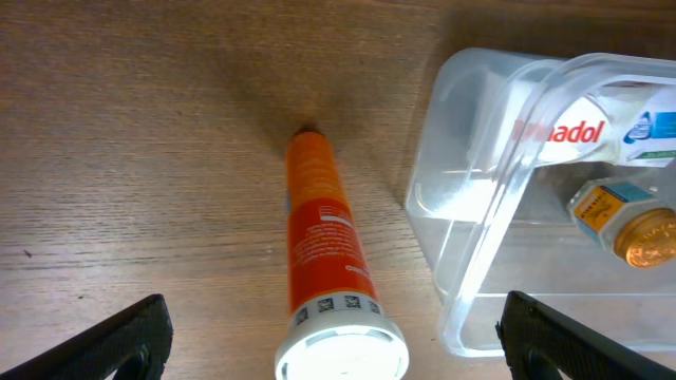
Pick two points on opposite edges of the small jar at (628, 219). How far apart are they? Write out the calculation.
Physical size: about 4.4 cm
Edges: (606, 250), (648, 192)
Size in pixels = sqrt((648 - 606)^2 + (250 - 192)^2) = 72 px
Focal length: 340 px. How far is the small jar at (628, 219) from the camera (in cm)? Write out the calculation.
Distance = focal length * physical size / size in pixels = 340 * 4.4 / 72 = 20.8 cm
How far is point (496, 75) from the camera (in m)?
0.178
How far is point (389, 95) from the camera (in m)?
0.196
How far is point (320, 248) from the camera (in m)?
0.110
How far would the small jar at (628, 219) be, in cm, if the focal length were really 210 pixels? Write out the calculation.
Distance = focal length * physical size / size in pixels = 210 * 4.4 / 72 = 12.8 cm
